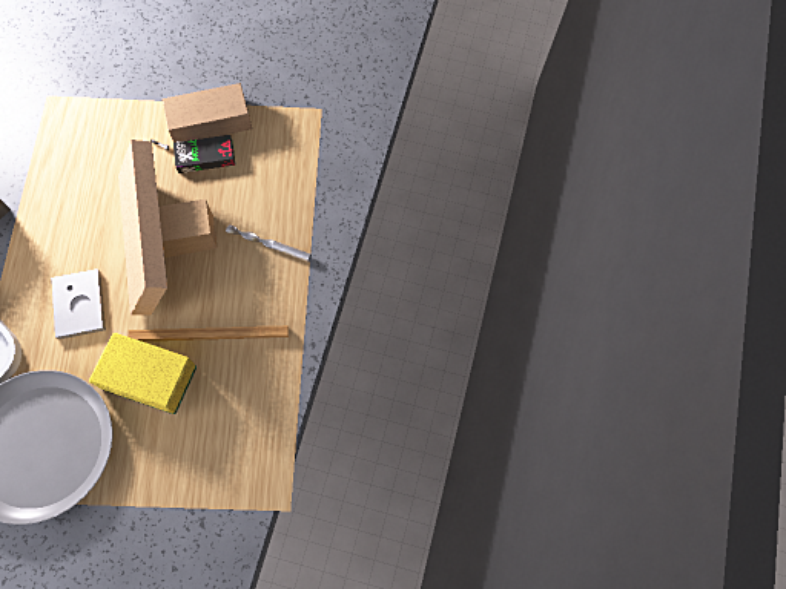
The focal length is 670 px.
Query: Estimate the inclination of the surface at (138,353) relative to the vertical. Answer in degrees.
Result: 90°
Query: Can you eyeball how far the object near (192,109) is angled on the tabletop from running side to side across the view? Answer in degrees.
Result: 16°
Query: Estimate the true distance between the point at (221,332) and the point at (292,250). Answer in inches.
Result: 4.7 inches
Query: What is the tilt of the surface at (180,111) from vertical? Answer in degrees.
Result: 90°
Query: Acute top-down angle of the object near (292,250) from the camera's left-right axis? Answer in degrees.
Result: 21°
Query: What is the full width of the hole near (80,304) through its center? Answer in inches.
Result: 0.9 inches
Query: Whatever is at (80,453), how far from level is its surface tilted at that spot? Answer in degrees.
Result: 0°
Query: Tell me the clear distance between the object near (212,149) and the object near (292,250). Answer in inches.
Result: 3.1 inches
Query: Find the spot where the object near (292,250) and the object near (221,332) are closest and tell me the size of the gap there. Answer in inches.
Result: 3.1 inches
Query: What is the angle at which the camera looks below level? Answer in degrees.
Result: 69°
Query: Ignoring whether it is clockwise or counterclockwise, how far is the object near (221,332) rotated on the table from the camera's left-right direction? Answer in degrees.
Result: 3°
